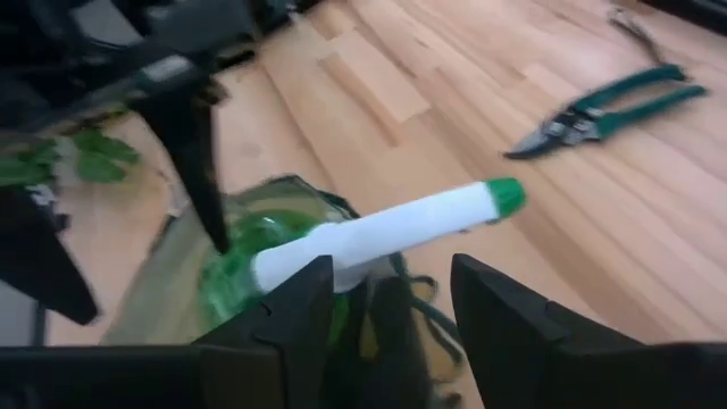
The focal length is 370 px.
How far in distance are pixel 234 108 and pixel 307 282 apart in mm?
460

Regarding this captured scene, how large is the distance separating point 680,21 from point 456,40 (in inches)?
8.63

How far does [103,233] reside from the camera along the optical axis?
0.433 m

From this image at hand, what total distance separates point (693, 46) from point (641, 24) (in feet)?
0.177

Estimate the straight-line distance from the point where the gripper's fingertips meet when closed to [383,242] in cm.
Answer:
1.5

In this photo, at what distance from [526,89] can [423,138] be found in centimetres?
11.7

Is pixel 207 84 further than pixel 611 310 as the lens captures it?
No

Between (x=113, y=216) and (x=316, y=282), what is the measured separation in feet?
1.516

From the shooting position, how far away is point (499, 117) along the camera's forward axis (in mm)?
365

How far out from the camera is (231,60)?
0.588ft

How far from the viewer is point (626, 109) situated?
31.9cm

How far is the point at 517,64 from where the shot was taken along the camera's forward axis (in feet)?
1.297

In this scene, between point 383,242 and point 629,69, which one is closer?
point 383,242

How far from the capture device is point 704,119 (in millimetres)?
306

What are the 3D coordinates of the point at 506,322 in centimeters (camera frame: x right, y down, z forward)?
(2.9, 2.3, 7.4)

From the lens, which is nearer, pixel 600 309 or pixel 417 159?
pixel 600 309

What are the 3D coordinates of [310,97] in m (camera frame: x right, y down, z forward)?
(-0.062, -0.137, 0.459)

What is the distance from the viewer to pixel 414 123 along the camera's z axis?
391 mm

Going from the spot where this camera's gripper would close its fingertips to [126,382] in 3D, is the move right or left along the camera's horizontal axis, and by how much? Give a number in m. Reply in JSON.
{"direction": "left", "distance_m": 0.034}

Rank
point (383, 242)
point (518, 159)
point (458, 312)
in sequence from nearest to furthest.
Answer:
point (458, 312) < point (383, 242) < point (518, 159)

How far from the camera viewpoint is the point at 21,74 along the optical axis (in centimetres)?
12.7

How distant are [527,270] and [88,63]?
0.292 m

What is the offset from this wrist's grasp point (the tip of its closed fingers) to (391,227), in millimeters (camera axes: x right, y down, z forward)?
(0, -12, 12)

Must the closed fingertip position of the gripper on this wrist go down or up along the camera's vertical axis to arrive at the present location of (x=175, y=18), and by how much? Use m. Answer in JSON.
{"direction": "up", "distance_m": 0.084}

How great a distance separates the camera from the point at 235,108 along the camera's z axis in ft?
1.611

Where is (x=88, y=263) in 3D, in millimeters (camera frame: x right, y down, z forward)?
(-310, 64, 416)

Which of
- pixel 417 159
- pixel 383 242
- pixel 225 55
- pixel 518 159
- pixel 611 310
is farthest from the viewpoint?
pixel 417 159
